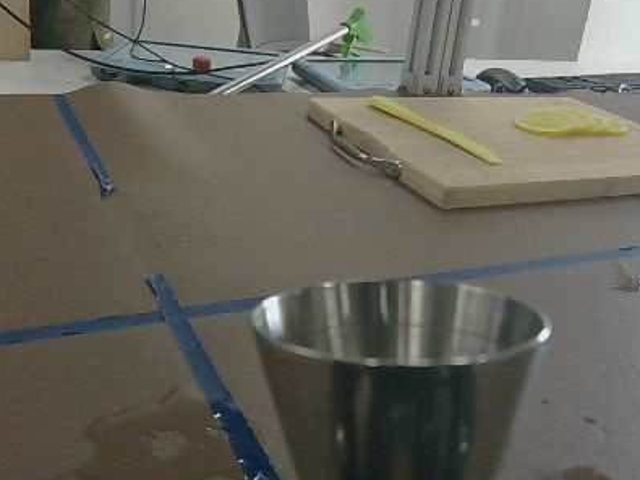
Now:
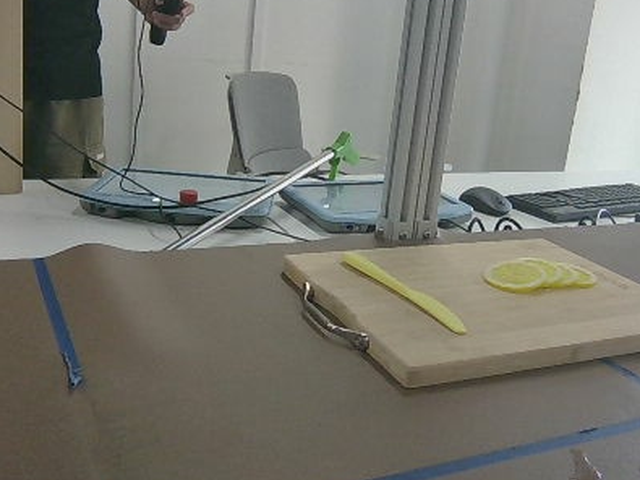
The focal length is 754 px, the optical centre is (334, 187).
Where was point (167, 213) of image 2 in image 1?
[180, 79]
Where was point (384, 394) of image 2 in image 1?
[421, 213]
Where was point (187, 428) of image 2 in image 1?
[225, 230]
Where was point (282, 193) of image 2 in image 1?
[295, 67]
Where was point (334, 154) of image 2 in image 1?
[348, 30]
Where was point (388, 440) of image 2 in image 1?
[428, 247]
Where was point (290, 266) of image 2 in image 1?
[316, 108]
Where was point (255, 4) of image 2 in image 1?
out of view
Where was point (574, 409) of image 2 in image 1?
[612, 231]
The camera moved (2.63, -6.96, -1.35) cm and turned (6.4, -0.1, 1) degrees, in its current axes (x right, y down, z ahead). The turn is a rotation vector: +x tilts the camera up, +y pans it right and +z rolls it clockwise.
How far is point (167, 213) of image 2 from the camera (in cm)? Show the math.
Same point in image 1: (180, 79)
Lens distortion: small
With the camera's turn undone = (180, 79) rotated by (-6.4, 0.1, -1) degrees = (182, 167)
Disparity in y = 167 - 213 = -46 px
Pixels from centre = 167 - 187 = -20 px
Depth = (focal length · move down - pixels from centre · move ahead) / disparity = (754 · (-6.96) - (-20) · (-1.35)) / (-46) = (-5247.84 - 27) / (-46) = -5274.84 / (-46) = 114.7 cm
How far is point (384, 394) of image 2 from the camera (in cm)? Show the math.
Same point in image 1: (421, 213)
Lens distortion: small
With the camera's turn undone = (421, 213) rotated by (-6.4, 0.1, -1) degrees = (424, 296)
Disparity in y = 296 - 394 = -98 px
Pixels from centre = 296 - 187 = 109 px
Depth = (focal length · move down - pixels from centre · move ahead) / disparity = (754 · (-6.96) - 109 · (-1.35)) / (-98) = (-5247.84 - (-147.15)) / (-98) = -5100.69 / (-98) = 52.0 cm
